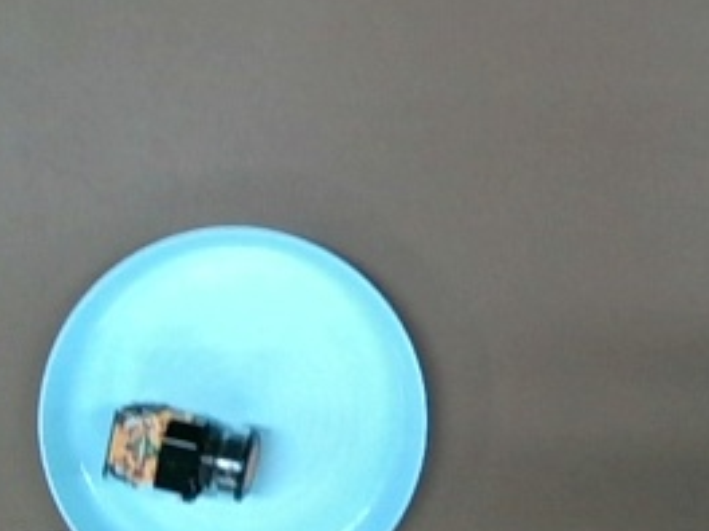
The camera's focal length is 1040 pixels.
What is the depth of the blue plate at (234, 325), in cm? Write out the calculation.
True size ≈ 18.7 cm
Edges: (41, 421), (425, 421)
Size in the image = 425 − 41 = 384 px
Depth = focal length × true size / size in the image = 1040 × 18.7 / 384 = 50.6 cm
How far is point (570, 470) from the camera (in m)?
0.522
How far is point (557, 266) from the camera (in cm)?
52.4
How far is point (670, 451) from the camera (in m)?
0.524
